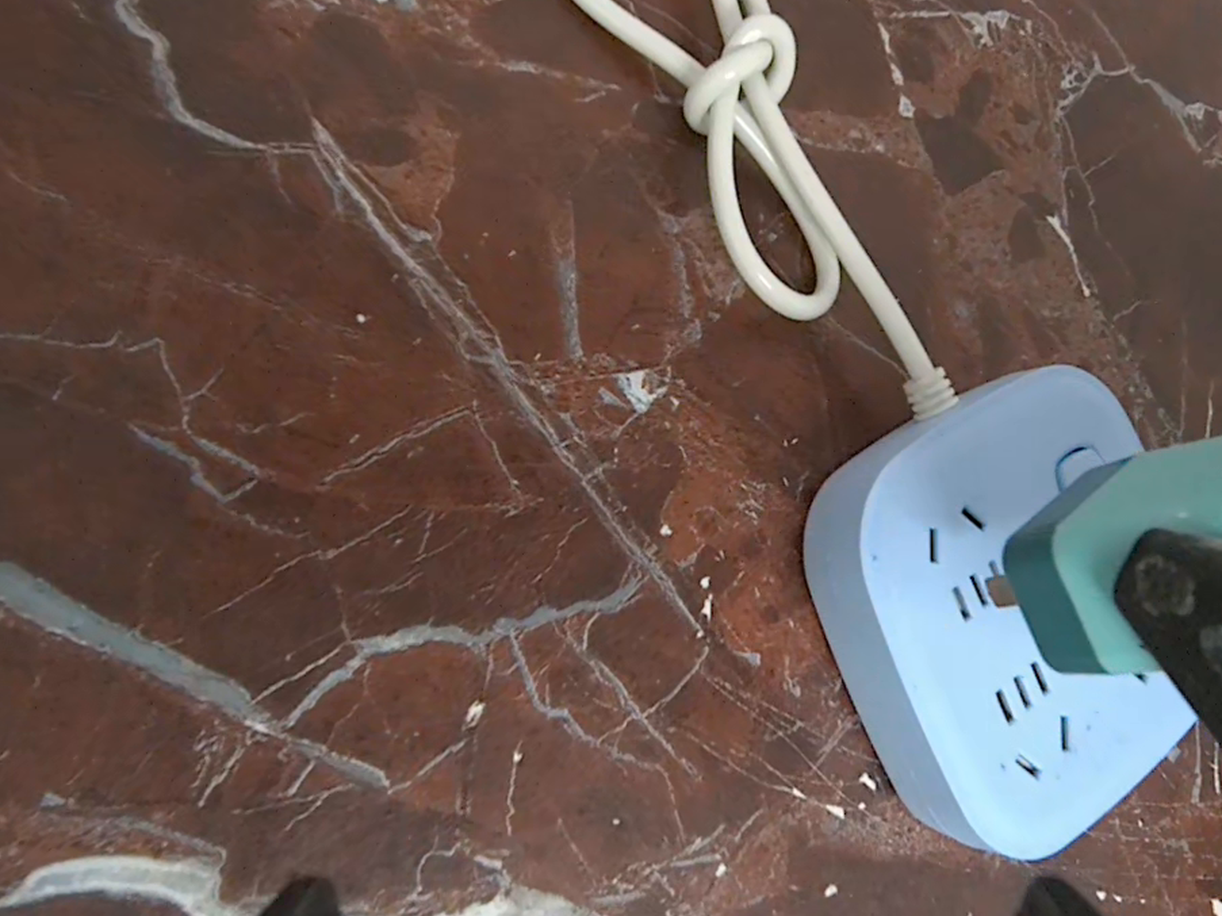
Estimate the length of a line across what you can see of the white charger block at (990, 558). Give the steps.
Real size ≈ 9.9 cm
Edges: (932, 418), (1100, 818)
Size in pixels = √((1100 − 932)² + (818 − 418)²) = 434 px
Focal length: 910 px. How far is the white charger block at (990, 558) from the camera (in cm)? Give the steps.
Depth = focal length × real size ÷ size in pixels = 910 × 9.9 ÷ 434 = 20.8 cm
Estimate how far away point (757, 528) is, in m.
0.229
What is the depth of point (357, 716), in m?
0.187
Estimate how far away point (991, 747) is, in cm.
21.0
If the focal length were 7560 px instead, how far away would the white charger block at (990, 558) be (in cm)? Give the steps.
Depth = focal length × real size ÷ size in pixels = 7560 × 9.9 ÷ 434 = 172.5 cm
